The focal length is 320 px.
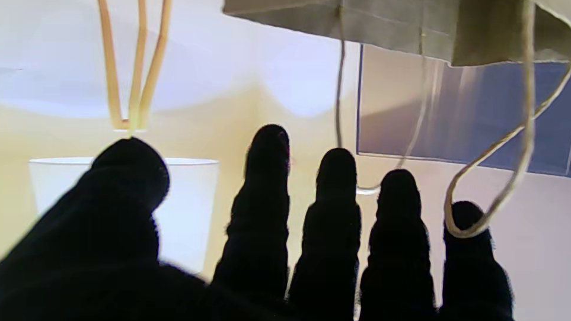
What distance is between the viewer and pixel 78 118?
46.7 cm

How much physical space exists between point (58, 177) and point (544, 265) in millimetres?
737

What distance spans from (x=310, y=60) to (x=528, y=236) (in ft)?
1.409

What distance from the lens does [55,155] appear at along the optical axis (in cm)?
46.8

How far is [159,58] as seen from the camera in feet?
1.529

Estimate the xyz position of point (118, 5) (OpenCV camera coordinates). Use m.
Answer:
(-0.228, -0.214, 0.458)

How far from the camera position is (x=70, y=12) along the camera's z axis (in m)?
0.457

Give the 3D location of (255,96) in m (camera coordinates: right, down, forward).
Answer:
(-0.041, -0.092, 0.472)

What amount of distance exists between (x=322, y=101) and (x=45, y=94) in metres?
0.378

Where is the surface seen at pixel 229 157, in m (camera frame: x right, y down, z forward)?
(-0.081, -0.005, 0.485)

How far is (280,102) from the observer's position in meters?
0.468

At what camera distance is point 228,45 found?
46.0 cm

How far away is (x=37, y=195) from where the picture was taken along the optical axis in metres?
0.472

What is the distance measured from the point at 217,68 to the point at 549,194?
53.4 cm

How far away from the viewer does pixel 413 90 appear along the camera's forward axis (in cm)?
43.4

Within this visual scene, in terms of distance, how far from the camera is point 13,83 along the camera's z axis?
0.459 metres

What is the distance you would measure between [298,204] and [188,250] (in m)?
0.180

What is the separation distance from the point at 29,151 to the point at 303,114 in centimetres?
37.9
